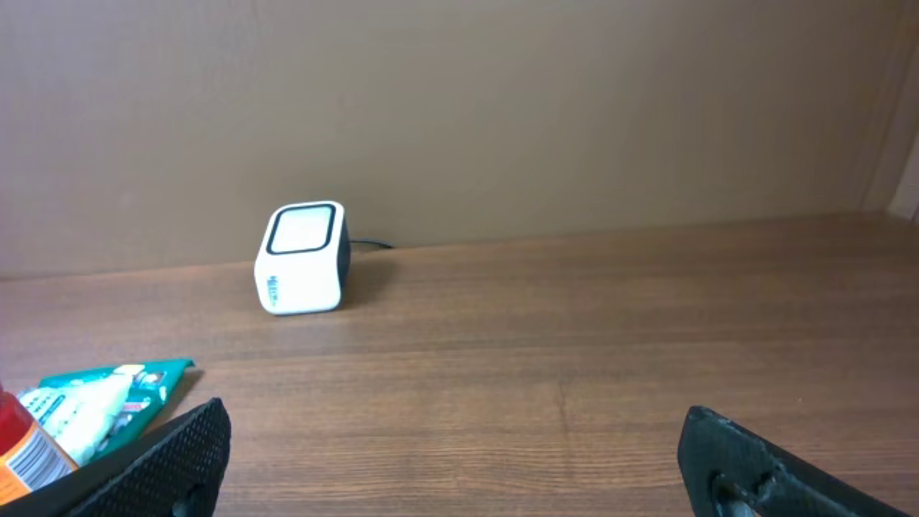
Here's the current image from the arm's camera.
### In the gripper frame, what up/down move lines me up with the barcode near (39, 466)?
Move the gripper 4.1 in down.

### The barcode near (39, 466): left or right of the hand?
Left, no doubt.

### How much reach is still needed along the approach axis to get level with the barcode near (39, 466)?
Estimated 3.1 in.

